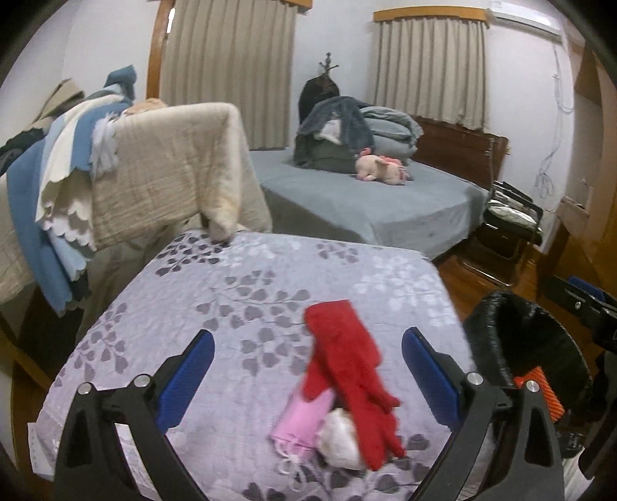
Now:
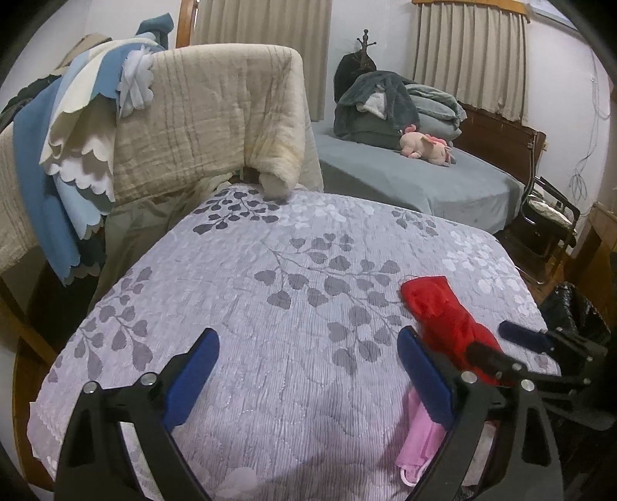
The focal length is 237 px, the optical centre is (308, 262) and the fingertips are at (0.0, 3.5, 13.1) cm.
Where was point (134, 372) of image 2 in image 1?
[116, 376]
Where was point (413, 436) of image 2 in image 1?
[284, 419]
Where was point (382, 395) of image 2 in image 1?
[274, 391]
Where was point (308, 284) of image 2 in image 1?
[233, 312]
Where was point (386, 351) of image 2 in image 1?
[283, 360]
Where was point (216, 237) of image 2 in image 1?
[172, 278]
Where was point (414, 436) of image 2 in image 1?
[285, 419]
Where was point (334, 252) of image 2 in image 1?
[257, 286]
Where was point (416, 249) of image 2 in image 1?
[331, 277]
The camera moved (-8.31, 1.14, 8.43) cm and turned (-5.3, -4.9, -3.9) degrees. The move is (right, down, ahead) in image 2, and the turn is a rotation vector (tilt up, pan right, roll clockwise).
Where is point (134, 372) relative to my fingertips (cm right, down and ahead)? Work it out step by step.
Match in image 1: (116, 376)
Lens distortion: too large to triangulate
Depth by eye ≈ 14.5 cm
Right of the camera ≈ -14.9 cm
Down from the camera ≈ 9.4 cm
From the fingertips = (right, down, depth) - fingertips = (-14.9, 9.4, 14.5) - (0.0, 3.5, 13.1) = (-14.9, 5.9, 1.4) cm
Would the fingertips close on that exact spot? no
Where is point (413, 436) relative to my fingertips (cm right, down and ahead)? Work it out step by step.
Match in image 1: (284, 419)
Lens distortion: too large to triangulate
Depth by eye ≈ 11.4 cm
Right of the camera ≈ 7.0 cm
Down from the camera ≈ 11.6 cm
From the fingertips = (right, down, depth) - fingertips = (7.0, 11.6, 11.4) - (0.0, 3.5, 13.1) = (7.0, 8.1, -1.7) cm
Would the fingertips close on that exact spot? no
